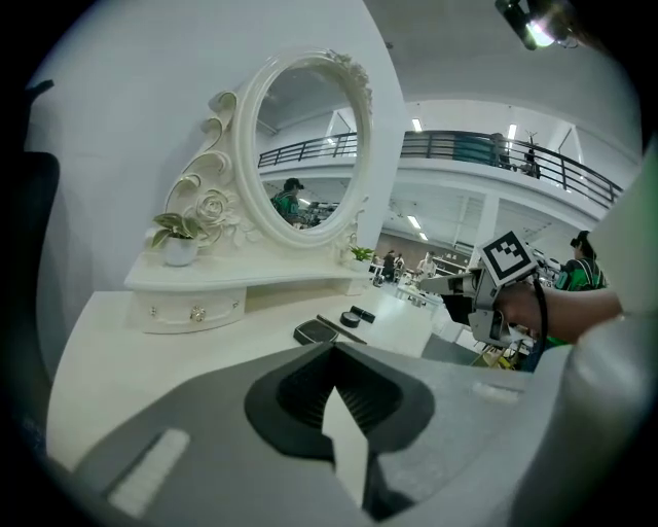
### Depth estimate for pixel <436, 136>, please. (in millimeters)
about 2139 mm

### Tell me how far it is between pixel <328, 222> and pixel <261, 314>. (in millimeters)
about 389 mm

### How far apart, point to point, are pixel <297, 386> and pixel <392, 347>, in millimeters?
about 313 mm

### Work out which of pixel <329, 147> and pixel <261, 314> is closer to the camera.
pixel <261, 314>

### which is deeper pixel <297, 386> or pixel <328, 222>
pixel <328, 222>

### Measure pixel <200, 319> to pixel <436, 136>, straight line. (in millimeters)
about 3947 mm

### Which is nearer in depth, pixel <392, 347> or pixel <200, 319>?
pixel <200, 319>

